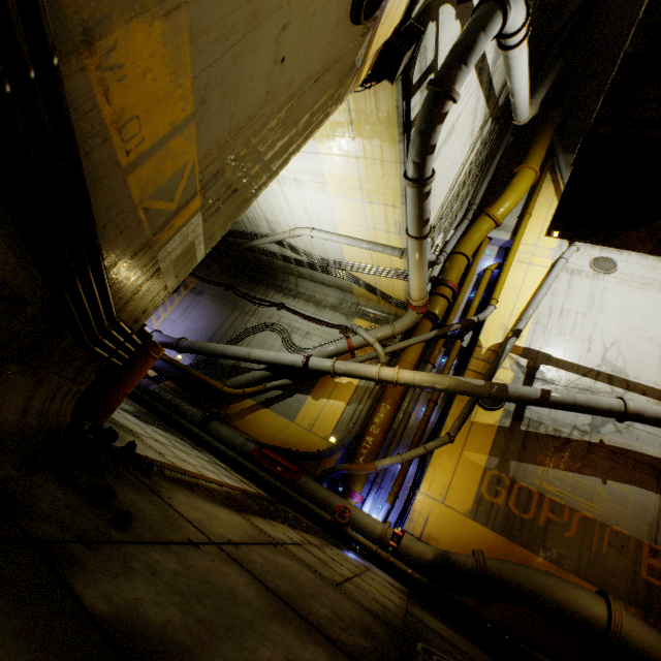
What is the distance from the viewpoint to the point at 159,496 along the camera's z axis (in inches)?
113

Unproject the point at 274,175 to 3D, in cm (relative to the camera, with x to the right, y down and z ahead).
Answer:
(-66, -183, 388)

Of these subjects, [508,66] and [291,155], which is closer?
[291,155]

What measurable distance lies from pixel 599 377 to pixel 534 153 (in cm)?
922

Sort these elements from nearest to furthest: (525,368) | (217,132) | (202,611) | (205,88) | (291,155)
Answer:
(202,611)
(205,88)
(217,132)
(291,155)
(525,368)

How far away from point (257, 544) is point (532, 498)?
8.15 metres

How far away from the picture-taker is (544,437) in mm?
9117

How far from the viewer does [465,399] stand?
1012cm

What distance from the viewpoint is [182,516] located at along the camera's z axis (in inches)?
106

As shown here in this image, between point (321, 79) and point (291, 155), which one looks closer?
point (321, 79)

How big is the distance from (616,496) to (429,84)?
1017 cm

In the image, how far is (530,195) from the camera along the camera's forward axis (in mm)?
14078

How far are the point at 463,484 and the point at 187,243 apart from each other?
9170mm

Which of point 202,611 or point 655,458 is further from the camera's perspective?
point 655,458

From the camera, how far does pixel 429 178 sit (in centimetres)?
671

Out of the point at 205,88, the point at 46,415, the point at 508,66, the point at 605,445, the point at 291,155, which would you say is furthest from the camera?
the point at 605,445

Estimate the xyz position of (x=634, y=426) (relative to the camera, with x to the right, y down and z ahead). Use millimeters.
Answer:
(8103, 2545, 8805)

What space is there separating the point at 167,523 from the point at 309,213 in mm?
9242

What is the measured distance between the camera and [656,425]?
7.85 meters

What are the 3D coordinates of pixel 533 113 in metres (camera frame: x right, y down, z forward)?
(7.53, -8.07, 12.27)

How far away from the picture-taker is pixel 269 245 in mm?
12906

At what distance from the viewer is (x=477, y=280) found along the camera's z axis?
42.3 ft

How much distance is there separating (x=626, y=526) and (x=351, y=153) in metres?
10.9
